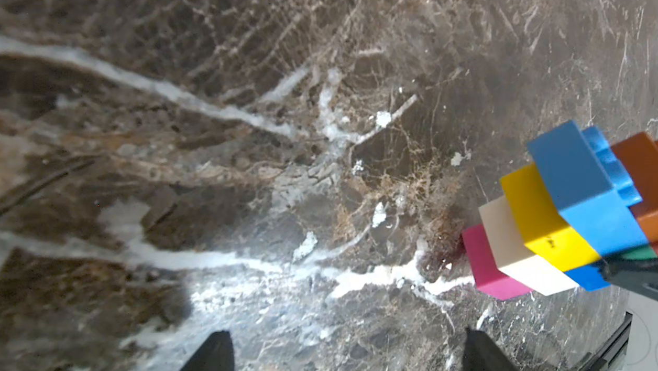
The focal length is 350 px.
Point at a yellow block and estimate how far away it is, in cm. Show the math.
Location: (551, 238)
Edge pixels: (508, 174), (575, 267)
Apparent size = sqrt((575 - 508)**2 + (267 - 174)**2) = 115 px
Actual size ~ 5.1 cm
Depth = focal length * actual size / apparent size = 350 * 5.1 / 115 = 15.5 cm
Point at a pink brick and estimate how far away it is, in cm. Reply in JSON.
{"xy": [495, 284], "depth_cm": 18.3}
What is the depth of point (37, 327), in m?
0.08
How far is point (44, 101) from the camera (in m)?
0.08
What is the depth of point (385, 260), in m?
0.16
